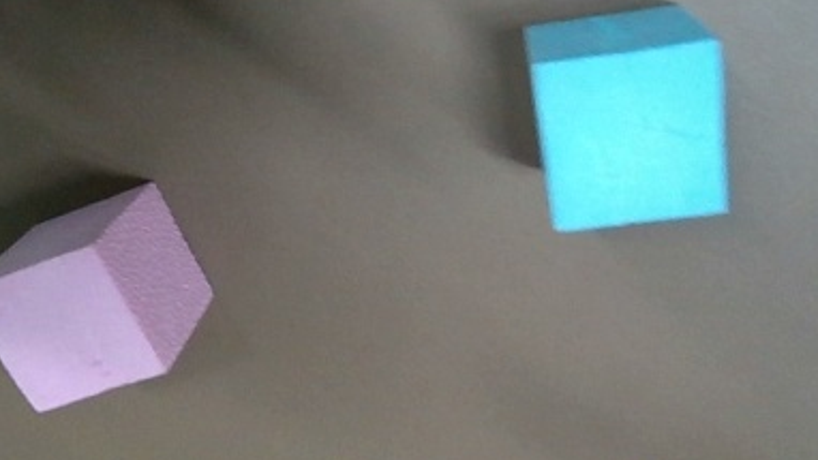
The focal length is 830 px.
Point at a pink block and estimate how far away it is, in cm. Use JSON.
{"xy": [88, 309], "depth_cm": 30.6}
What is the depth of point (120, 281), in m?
0.307
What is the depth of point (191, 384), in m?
0.391
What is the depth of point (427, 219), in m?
0.350
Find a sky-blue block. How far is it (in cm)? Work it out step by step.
Location: (626, 84)
Endpoints: (541, 130), (721, 106)
Size in the image = √((721 − 541)² + (130 − 106)²) = 182 px
Actual size ≈ 5.8 cm
Distance from the camera = focal length × actual size ÷ size in the image = 830 × 5.8 ÷ 182 = 26.5 cm
